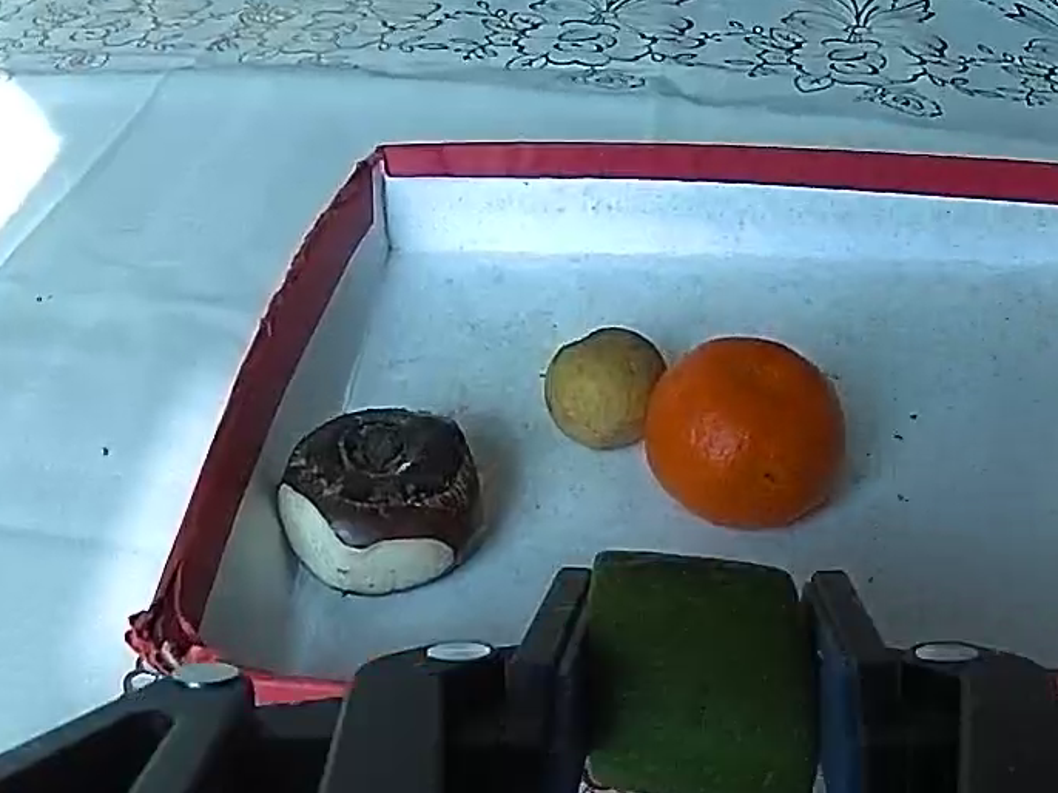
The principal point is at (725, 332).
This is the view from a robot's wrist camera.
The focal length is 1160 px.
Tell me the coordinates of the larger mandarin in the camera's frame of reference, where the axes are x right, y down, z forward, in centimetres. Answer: [1.0, 2.3, 23.8]
